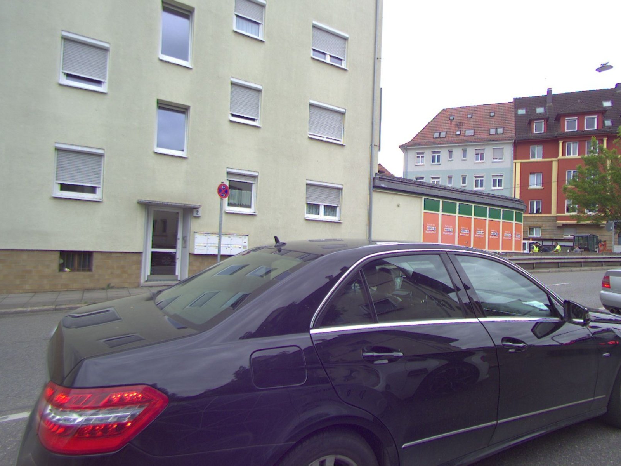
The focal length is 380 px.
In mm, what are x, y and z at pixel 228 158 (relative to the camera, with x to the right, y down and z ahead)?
(-2657, -2361, 12804)

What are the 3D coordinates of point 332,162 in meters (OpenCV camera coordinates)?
(0.85, -2.61, 14.74)

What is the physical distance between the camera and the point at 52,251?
415 inches

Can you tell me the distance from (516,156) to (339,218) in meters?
41.4

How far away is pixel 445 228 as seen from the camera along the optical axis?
58.5ft

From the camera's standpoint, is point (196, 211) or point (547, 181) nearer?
point (196, 211)

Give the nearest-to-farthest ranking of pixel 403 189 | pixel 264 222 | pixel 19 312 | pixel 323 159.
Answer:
pixel 19 312, pixel 264 222, pixel 323 159, pixel 403 189

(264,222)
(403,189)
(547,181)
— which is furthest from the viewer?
(547,181)

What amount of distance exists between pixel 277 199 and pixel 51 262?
6.67 m

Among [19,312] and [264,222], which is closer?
[19,312]

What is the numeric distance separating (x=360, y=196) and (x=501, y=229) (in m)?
9.54

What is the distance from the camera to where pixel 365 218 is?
15478 mm

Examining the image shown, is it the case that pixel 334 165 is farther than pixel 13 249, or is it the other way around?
pixel 334 165

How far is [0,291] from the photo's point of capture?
390 inches

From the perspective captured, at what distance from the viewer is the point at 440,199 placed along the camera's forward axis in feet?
57.9

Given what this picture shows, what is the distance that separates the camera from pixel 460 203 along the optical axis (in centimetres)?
1837

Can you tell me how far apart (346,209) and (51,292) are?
9653 mm

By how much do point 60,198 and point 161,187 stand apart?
2488 mm

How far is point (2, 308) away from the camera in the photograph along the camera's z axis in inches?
323

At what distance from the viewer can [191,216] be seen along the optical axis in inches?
481

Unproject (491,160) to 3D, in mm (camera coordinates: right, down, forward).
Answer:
(23390, -8978, 47791)

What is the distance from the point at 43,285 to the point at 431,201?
14.5 m

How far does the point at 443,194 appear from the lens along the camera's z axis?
17.8 m
